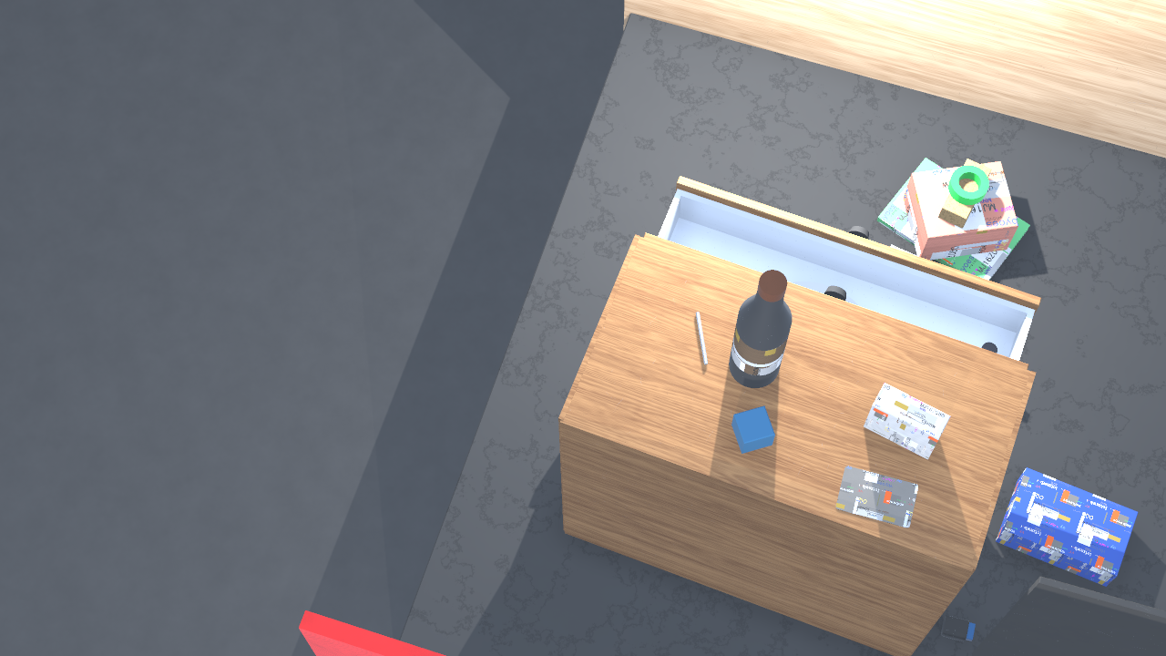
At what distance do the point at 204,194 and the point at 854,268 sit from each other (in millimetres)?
1596

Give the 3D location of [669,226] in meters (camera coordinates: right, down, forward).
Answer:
(0.112, -0.132, 2.277)

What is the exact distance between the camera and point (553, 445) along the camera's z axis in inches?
98.86

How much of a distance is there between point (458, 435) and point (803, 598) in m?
1.076

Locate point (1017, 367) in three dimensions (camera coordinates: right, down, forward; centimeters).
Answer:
(51.2, 4.7, 207.3)

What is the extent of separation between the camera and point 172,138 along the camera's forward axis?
11.442 feet

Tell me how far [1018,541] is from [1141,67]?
701 millimetres

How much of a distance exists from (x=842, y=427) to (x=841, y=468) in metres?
0.050

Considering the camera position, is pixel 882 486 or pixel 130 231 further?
pixel 130 231

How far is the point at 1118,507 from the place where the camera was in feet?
7.917

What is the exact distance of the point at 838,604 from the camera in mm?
2276

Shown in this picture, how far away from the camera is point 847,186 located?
2.675 m

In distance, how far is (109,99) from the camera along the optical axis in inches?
138.69

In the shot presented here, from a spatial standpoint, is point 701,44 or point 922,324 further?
point 701,44

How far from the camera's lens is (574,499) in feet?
7.550

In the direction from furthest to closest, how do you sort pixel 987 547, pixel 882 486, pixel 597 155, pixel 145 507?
pixel 145 507 > pixel 597 155 > pixel 987 547 > pixel 882 486

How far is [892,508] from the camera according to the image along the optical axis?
2004 millimetres
